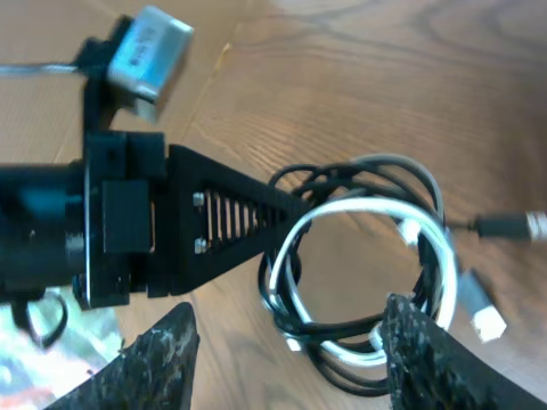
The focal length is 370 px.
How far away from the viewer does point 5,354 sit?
33.63 inches

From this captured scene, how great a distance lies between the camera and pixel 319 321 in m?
0.40

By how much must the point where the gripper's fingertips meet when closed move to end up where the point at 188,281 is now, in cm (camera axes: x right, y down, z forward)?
(-3.8, -0.2, 6.3)

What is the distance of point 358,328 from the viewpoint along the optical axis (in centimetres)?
19.3

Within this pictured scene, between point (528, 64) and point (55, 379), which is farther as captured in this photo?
point (55, 379)

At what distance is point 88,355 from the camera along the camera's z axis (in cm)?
95.9

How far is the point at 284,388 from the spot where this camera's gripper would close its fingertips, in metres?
0.35

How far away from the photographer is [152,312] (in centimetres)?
70.3

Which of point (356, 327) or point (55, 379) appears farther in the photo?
point (55, 379)

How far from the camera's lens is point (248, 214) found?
185mm

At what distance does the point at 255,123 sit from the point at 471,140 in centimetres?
38.1

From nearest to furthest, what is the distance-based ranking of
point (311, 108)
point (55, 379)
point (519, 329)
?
point (519, 329) → point (311, 108) → point (55, 379)

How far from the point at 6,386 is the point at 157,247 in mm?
1016

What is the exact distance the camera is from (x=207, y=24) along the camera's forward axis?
805 mm

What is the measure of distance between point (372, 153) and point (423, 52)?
0.412 ft

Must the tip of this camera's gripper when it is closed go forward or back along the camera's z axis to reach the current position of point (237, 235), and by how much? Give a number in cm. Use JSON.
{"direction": "forward", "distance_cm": 8.6}

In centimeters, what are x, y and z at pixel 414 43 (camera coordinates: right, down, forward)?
(16.4, -18.8, 42.4)

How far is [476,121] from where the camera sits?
1.099 ft

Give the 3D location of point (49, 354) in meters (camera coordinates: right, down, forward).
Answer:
(-0.547, 0.366, 0.908)

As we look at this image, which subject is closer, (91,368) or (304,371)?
(304,371)

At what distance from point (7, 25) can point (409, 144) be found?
69.8cm

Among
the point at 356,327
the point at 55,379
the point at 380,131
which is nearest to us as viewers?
the point at 356,327

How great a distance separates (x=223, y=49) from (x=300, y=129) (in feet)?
1.38

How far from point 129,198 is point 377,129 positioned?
0.35m

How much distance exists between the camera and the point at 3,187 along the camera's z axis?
0.483ft

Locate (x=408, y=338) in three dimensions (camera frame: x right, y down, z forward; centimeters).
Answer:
(3.0, 2.9, 8.0)

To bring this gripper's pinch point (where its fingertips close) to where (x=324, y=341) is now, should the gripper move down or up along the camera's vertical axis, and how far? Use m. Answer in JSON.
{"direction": "down", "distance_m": 0.038}
